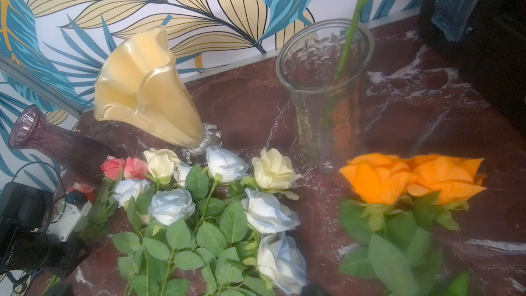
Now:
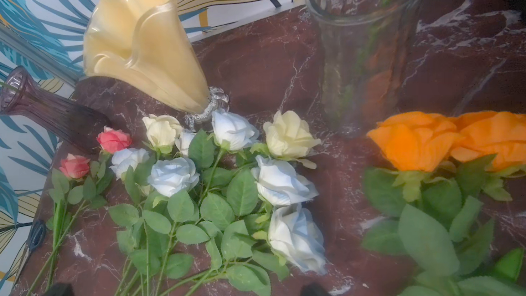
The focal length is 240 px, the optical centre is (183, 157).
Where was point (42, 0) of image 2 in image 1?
[54, 44]
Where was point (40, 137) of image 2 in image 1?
[45, 165]
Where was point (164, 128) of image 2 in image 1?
[163, 161]
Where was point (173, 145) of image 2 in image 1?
[171, 176]
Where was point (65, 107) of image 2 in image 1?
[70, 140]
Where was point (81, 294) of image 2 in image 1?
out of view
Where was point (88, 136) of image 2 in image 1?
[91, 165]
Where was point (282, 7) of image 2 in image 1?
[267, 54]
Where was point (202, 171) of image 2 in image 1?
[198, 201]
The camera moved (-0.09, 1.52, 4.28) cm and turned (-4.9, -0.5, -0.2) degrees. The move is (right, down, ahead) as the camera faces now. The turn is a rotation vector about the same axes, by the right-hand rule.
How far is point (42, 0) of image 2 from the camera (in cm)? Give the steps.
In image 1: (54, 44)
Lens distortion: small, but non-square pixels can throw off triangulation
Depth by eye: about 55.8 cm
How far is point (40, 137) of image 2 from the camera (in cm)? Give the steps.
In image 1: (45, 165)
Lens distortion: small
With the camera's turn undone = (45, 165) rotated by (4.9, 0.5, 0.2) degrees = (48, 144)
Parallax in x = 48 - 40 = 8 px, too small to triangulate
Depth by eye: about 75.6 cm
